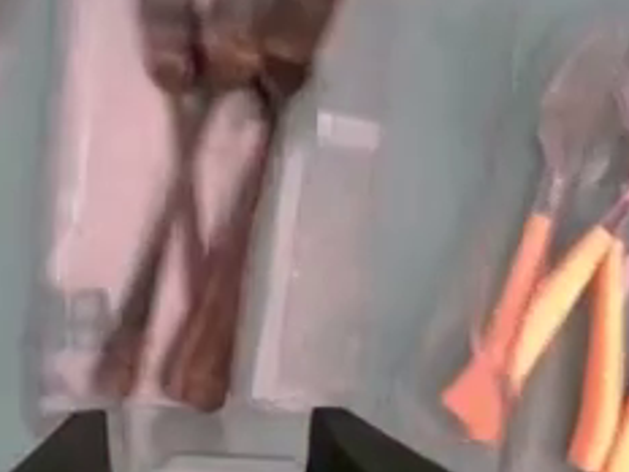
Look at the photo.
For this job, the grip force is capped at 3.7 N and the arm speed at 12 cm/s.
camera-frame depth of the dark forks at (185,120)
roughly 39.5 centimetres
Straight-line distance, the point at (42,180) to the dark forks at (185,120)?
roughly 6.9 centimetres
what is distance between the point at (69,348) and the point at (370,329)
roughly 14.1 centimetres
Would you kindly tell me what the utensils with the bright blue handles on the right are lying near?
Those handles are orange and yellowish, not blue; they're near a clear container.
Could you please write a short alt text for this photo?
A blurry view past black gripper fingers of brown utensils in a clear container, with orange-handled utensils to the right.
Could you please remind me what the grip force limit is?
3.7 N
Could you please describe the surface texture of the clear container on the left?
It looks smooth and shiny, with pale reflections along its edges.
